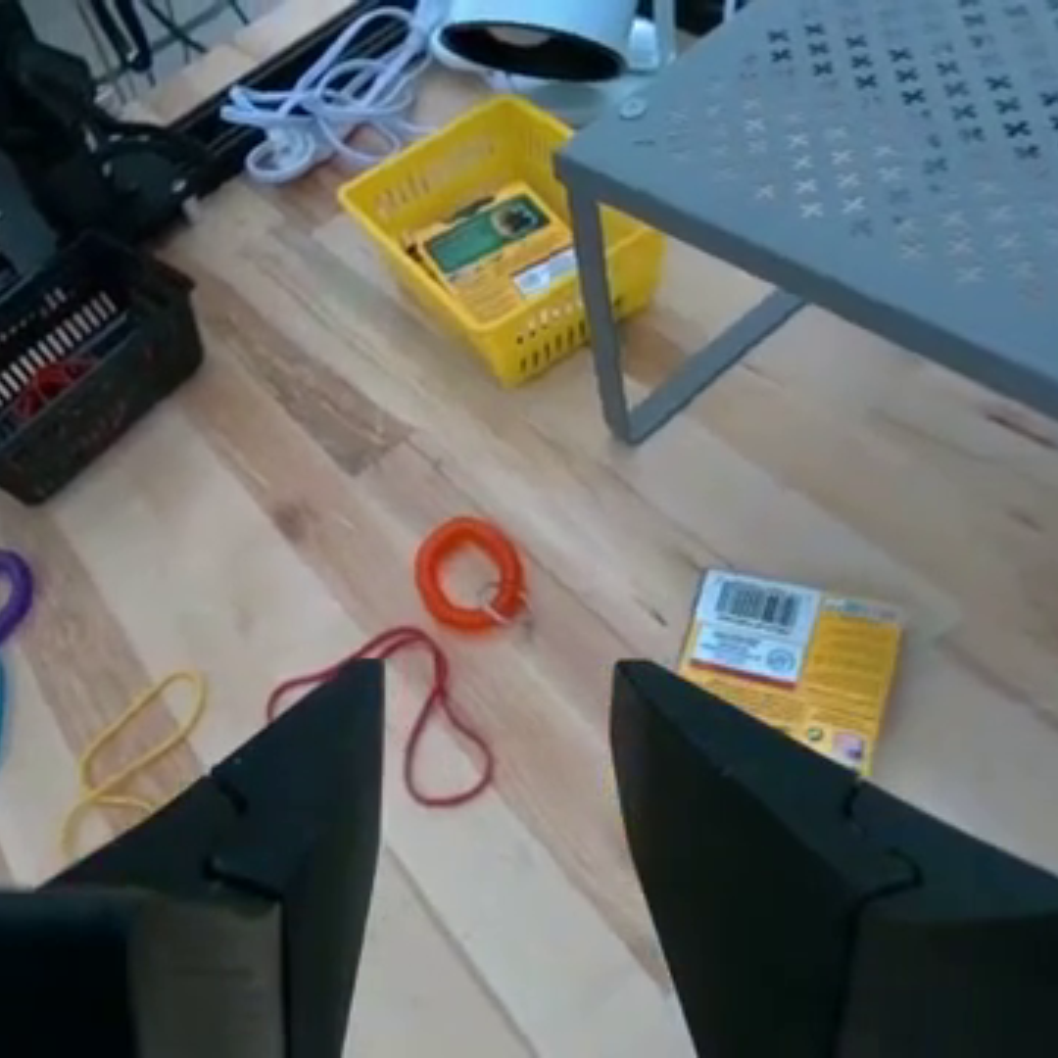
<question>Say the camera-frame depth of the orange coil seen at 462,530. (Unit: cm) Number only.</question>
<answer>42.9</answer>
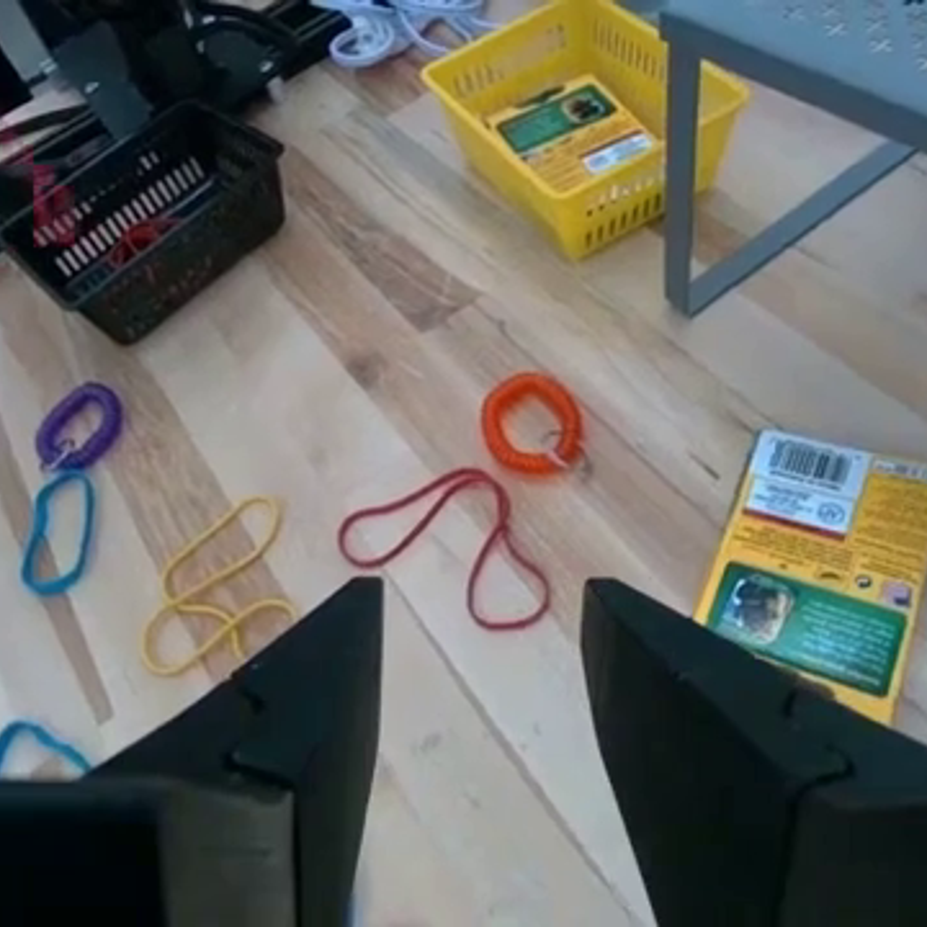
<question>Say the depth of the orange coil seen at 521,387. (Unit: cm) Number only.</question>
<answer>40.3</answer>
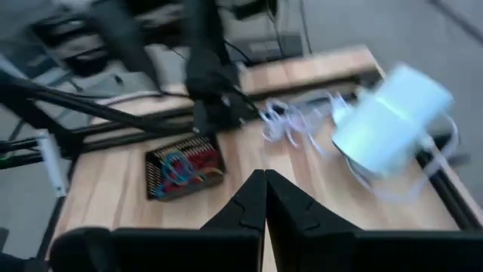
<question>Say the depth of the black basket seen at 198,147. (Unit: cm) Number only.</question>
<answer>53.4</answer>
